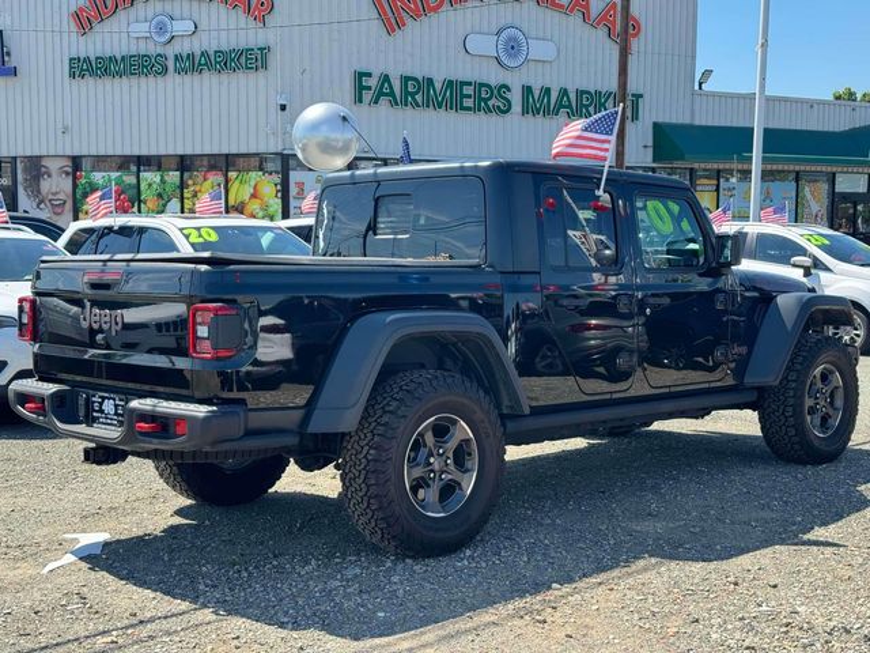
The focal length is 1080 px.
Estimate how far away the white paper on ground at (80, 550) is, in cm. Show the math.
Edge pixels: (48, 563), (110, 539)
Real size ≈ 33.4 cm
Size in pixels = √((110 − 48)² + (563 − 539)²) = 66 px
Depth = focal length × real size / size in pixels = 1080 × 33.4 / 66 = 546.5 cm
